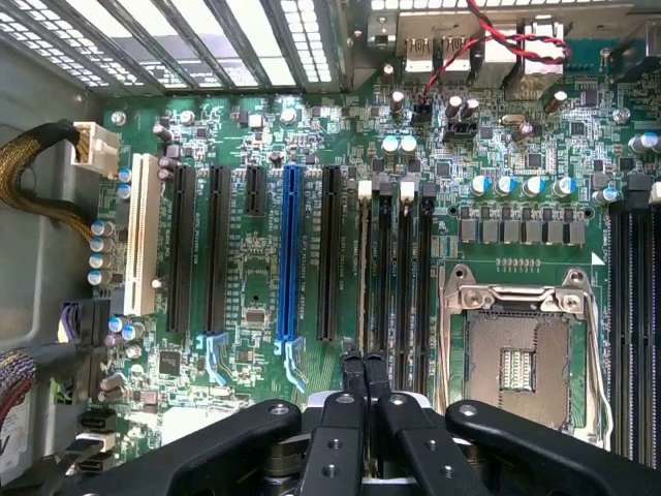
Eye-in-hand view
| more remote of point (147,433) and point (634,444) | Point (147,433). |
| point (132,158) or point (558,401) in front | Point (558,401). |
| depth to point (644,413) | 8 inches. |
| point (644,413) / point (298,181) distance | 8 inches. |
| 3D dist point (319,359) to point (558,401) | 5 inches. |
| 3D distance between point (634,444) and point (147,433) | 10 inches. |
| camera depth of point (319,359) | 8 inches. |
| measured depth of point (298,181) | 8 inches. |
